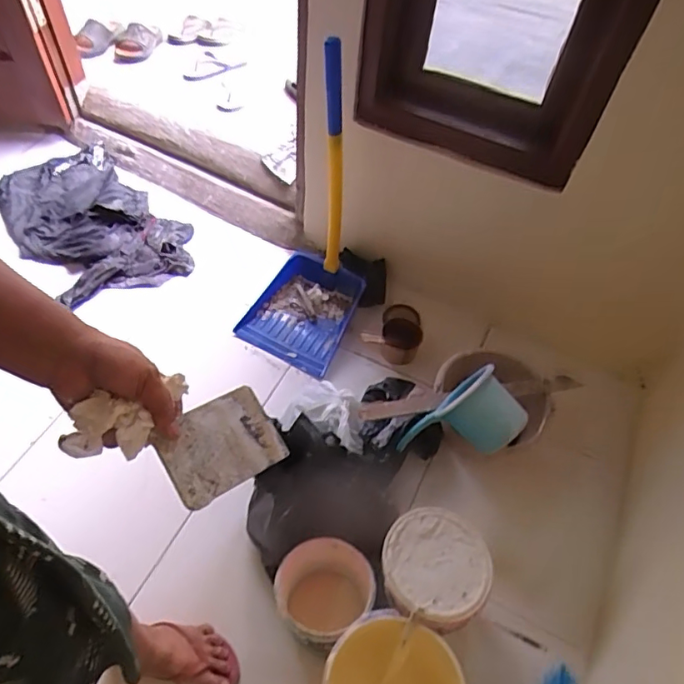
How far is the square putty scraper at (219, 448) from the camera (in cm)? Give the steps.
Edge pixels: (169, 478), (270, 418)
Physical span ~ 10.4 cm
Apparent span = sqrt((270 - 169)**2 + (478 - 418)**2) = 117 px
Focal length ~ 540 px
Depth = focal length * physical span / apparent span = 540 * 10.4 / 117 = 48.0 cm
